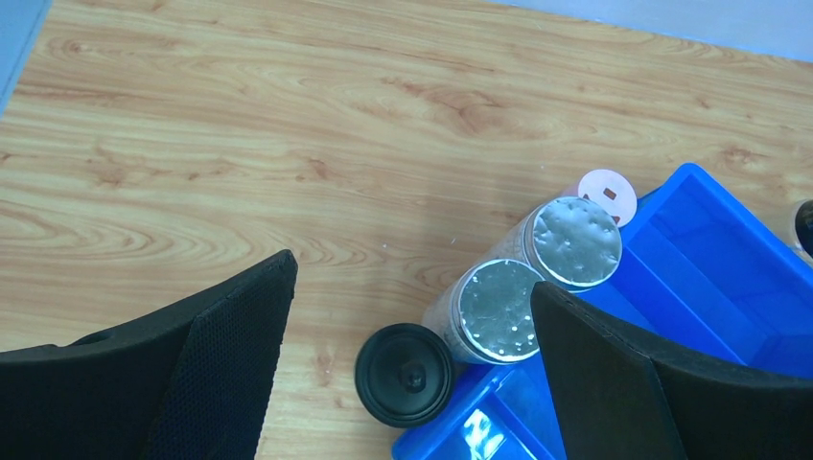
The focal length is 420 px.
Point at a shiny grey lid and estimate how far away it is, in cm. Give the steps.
Position in the image: (577, 235)
Edge pixels: (577, 197), (577, 287)
Span in pixels = 287 - 197 = 90 px
True span: about 5.5 cm
Depth = focal length * true span / span in pixels = 420 * 5.5 / 90 = 25.7 cm
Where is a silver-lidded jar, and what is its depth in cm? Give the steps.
Position in the image: (478, 315)
Edge pixels: (478, 362), (484, 263)
Span in pixels = sqrt((484 - 478)^2 + (362 - 263)^2) = 99 px
True span: about 5.4 cm
Depth = focal length * true span / span in pixels = 420 * 5.4 / 99 = 22.9 cm
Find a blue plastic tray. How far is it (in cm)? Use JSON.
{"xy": [709, 285], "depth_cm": 40.7}
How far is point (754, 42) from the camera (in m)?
0.493
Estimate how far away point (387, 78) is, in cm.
43.2
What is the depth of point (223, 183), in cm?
38.1
